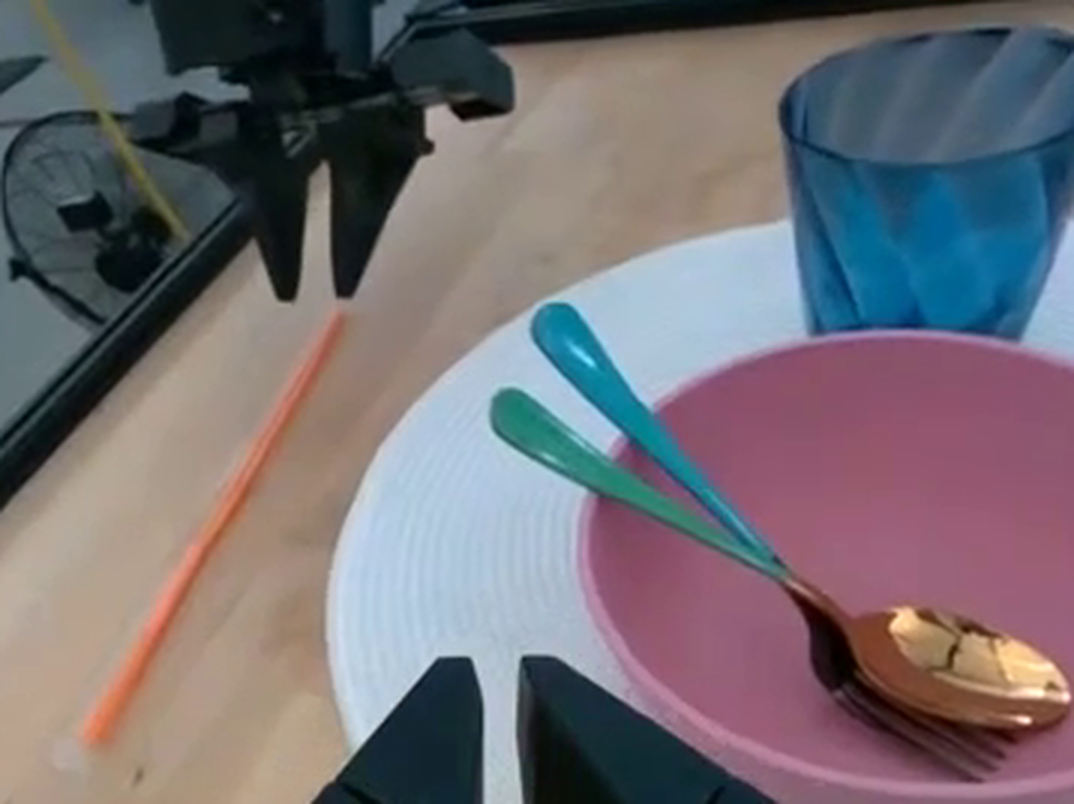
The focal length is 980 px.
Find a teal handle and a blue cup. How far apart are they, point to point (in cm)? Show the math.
Teal handle: pixel (559, 331), depth: about 27.7 cm
Blue cup: pixel (940, 121), depth: about 31.5 cm
Difference in the image plane: about 15.2 cm
Depth difference = 31.5 - 27.7 = 3.8 cm
Straight-line distance = sqrt(difference in the image plane^2 + depth difference^2) = sqrt(15.2^2 + 3.8^2) = 15.7 cm
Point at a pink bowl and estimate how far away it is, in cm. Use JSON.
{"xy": [961, 478], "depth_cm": 27.6}
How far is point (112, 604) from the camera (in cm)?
39.9
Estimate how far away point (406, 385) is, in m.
0.447
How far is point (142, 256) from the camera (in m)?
1.871
